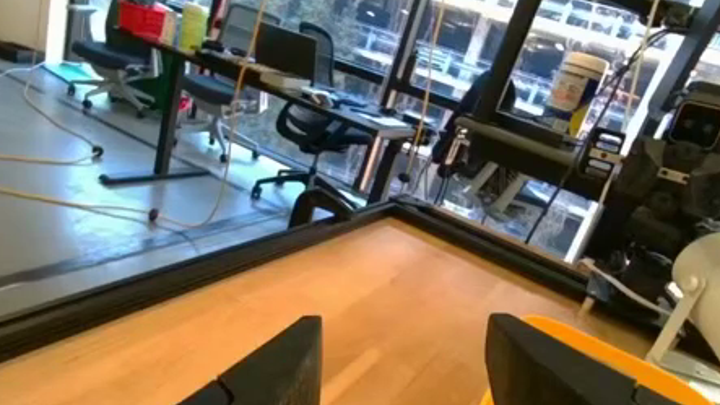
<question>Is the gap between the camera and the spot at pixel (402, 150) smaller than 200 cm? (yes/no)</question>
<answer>No</answer>
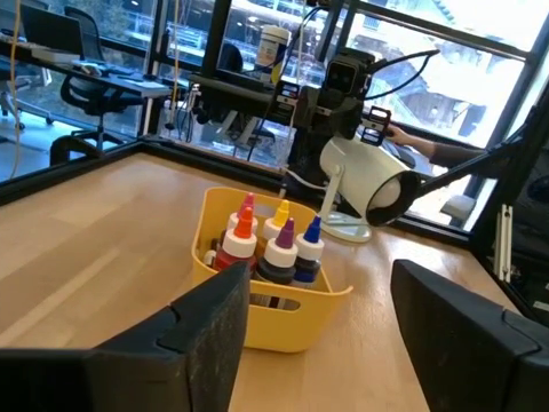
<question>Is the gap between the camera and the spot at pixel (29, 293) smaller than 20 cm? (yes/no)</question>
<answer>No</answer>
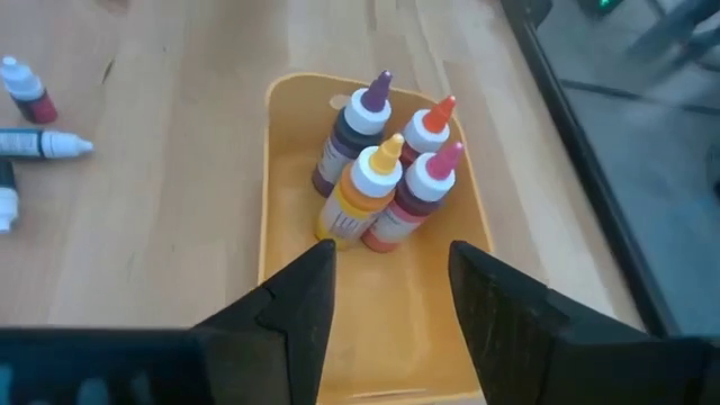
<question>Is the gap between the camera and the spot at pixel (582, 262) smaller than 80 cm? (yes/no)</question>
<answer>Yes</answer>
